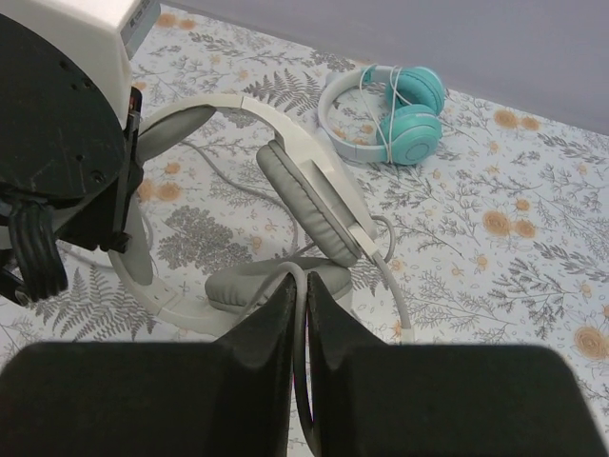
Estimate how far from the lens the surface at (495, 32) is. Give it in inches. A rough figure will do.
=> 22 in
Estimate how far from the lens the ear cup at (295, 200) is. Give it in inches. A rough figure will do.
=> 11 in
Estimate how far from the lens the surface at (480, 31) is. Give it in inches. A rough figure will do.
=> 22 in
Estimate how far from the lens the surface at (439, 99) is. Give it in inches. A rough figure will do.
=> 21 in
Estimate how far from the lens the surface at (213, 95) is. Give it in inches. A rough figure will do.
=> 10 in
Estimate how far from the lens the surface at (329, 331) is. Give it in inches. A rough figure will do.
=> 3 in
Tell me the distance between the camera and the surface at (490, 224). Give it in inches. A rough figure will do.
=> 20 in
